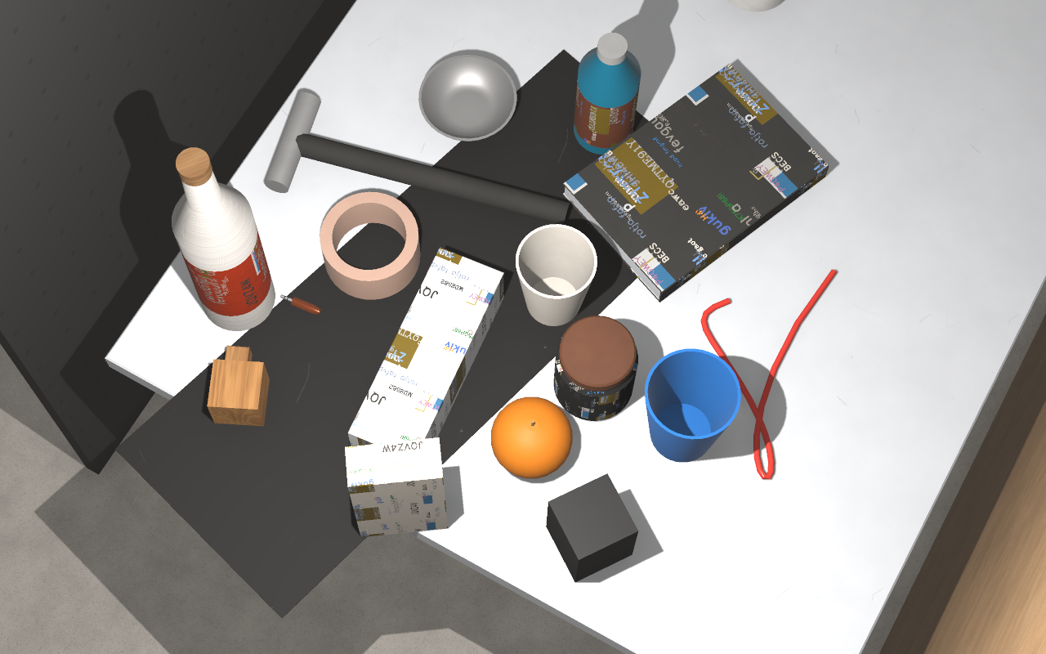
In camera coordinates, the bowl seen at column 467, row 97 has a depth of 1.94 m.
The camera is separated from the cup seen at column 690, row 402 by 1.81 m.
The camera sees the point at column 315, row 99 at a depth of 1.92 m.
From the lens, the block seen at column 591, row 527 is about 1.68 m away.
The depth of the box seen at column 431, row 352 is 1.77 m.
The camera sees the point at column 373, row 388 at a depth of 1.75 m.
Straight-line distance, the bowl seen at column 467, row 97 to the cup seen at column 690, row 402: 0.42 m.
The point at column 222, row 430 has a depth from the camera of 1.80 m.
